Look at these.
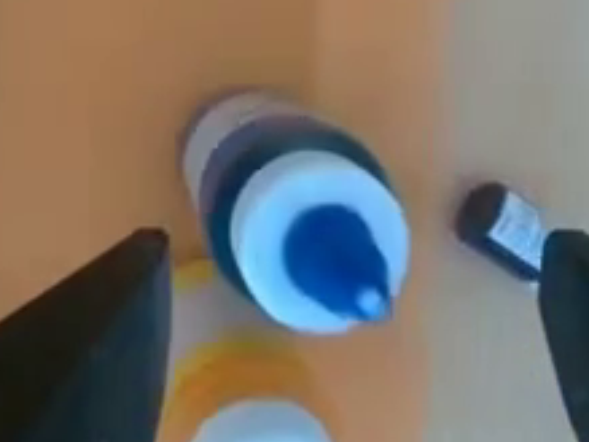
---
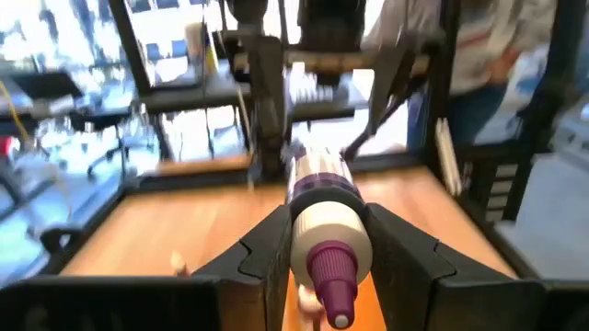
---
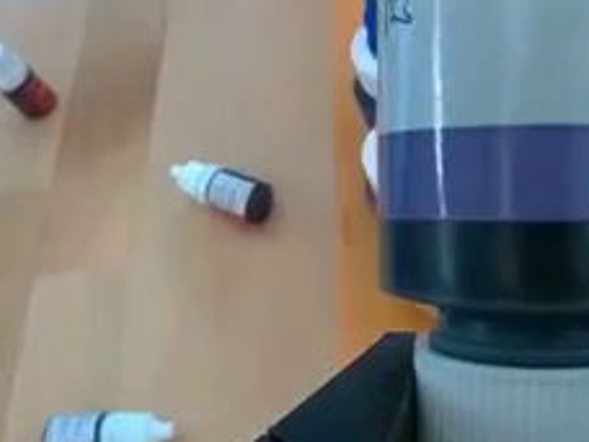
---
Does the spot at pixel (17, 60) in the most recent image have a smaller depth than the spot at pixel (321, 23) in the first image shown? no
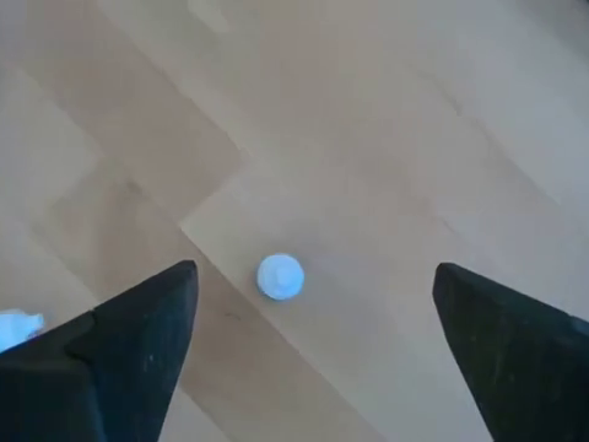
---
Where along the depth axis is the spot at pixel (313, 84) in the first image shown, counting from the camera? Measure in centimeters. approx. 22.8 cm
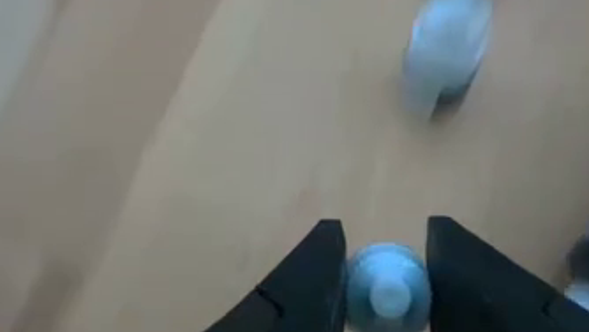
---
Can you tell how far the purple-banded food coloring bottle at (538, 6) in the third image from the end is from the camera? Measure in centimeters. approx. 7.6 cm
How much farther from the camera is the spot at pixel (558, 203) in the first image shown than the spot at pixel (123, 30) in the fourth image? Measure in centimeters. 5.4 cm
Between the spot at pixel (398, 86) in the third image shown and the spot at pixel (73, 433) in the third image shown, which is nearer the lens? the spot at pixel (398, 86) in the third image shown
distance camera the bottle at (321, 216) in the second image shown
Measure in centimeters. approx. 9.5 cm
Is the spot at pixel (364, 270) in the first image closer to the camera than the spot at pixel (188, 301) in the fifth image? yes
